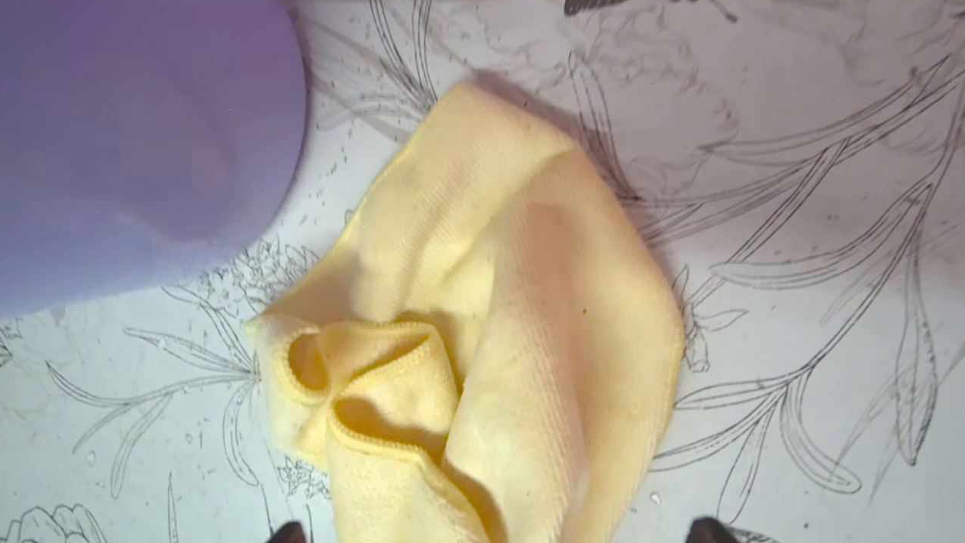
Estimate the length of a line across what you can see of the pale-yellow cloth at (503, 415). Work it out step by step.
Real span ≈ 15.2 cm
Opposite edges: (331, 492), (682, 335)
Span in pixels = √((682 - 331)² + (492 - 335)²) = 385 px
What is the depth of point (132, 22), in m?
0.15
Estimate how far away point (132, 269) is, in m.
0.20
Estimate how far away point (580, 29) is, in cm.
21.4
